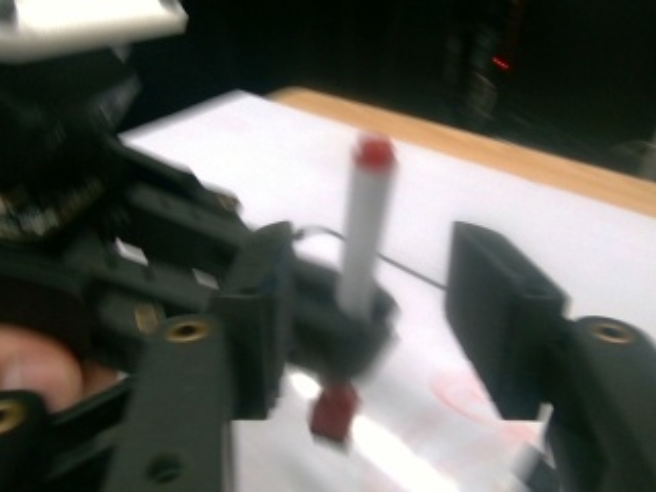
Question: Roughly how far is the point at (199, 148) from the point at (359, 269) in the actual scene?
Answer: 39.9 cm

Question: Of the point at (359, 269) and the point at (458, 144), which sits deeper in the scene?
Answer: The point at (458, 144)

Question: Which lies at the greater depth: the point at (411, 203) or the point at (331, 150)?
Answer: The point at (331, 150)

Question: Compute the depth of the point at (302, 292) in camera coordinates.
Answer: 13.4 cm

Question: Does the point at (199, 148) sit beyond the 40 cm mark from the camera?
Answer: Yes

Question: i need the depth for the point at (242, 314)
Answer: 7.1 cm

